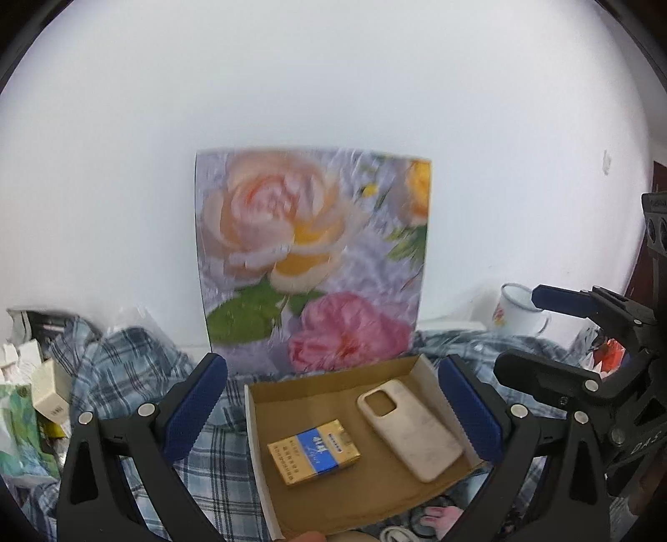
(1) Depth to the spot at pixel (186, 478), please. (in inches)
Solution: Roughly 6.9 in.
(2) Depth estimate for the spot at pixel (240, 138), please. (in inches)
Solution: Roughly 10.3 in.
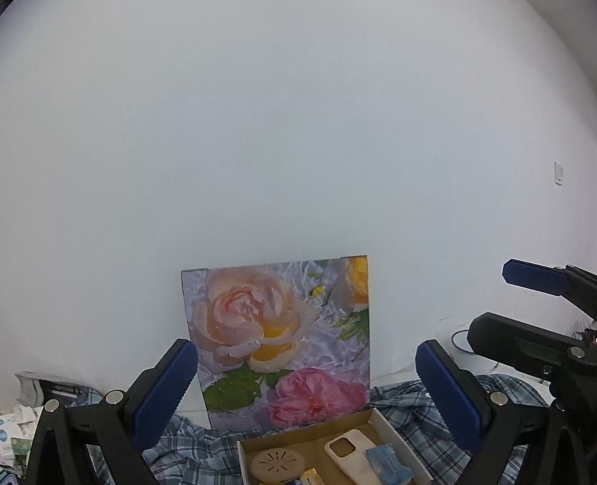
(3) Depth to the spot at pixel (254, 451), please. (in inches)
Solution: Roughly 12.5 in.
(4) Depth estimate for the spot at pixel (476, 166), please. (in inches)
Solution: Roughly 20.1 in.
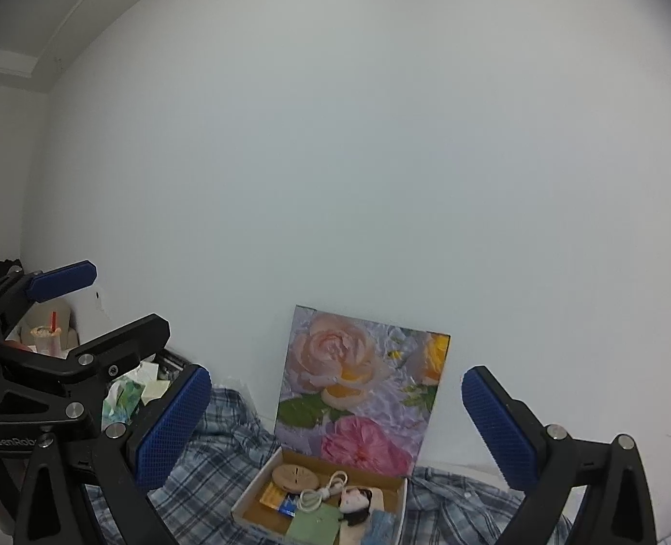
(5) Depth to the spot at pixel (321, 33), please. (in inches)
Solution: Roughly 18.9 in.
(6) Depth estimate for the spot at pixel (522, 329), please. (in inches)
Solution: Roughly 17.7 in.
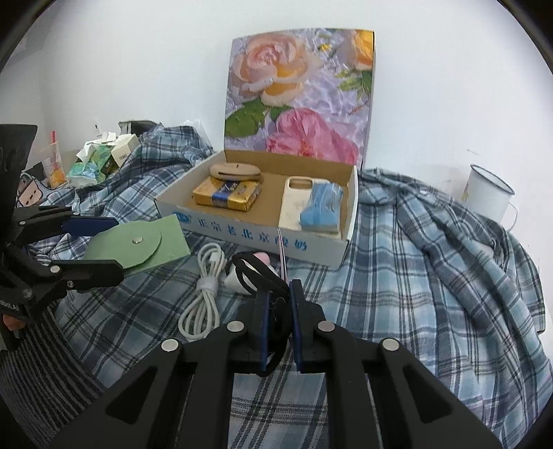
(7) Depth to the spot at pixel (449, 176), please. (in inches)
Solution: Roughly 12.8 in.
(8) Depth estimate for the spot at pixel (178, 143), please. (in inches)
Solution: Roughly 16.8 in.
